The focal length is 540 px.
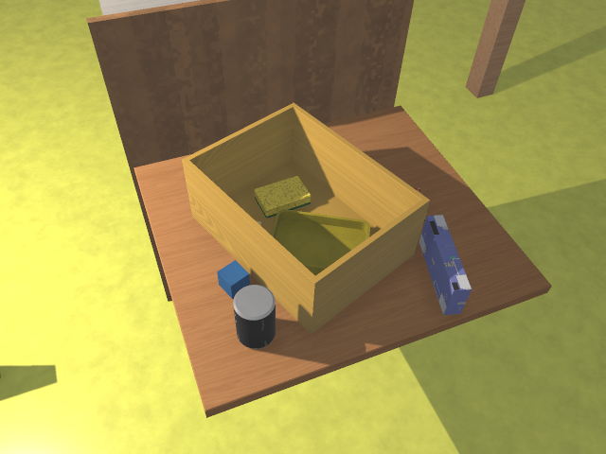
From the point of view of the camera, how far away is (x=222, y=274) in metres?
1.071

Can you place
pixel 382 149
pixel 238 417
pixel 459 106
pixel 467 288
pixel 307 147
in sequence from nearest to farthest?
1. pixel 467 288
2. pixel 307 147
3. pixel 382 149
4. pixel 238 417
5. pixel 459 106

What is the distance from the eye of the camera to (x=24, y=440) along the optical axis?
1536 mm

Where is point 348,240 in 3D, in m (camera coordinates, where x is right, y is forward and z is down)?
(0.100, 1.188, 0.030)

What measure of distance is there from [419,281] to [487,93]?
183.6 centimetres

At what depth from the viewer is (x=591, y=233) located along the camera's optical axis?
210.9 centimetres

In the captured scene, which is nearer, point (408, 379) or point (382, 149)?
point (382, 149)

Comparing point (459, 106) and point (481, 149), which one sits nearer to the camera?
point (481, 149)

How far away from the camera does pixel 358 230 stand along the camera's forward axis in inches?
47.58

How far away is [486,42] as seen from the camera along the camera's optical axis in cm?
248.8

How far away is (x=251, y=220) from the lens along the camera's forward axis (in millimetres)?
999

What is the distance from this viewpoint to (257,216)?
1.232 m

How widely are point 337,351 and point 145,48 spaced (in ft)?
2.468

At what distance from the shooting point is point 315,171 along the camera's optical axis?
1.292 meters

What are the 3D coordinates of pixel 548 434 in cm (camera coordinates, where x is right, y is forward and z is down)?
(71.7, 158.9, 60.6)

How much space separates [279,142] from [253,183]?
0.386ft

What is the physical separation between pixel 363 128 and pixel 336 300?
595 mm
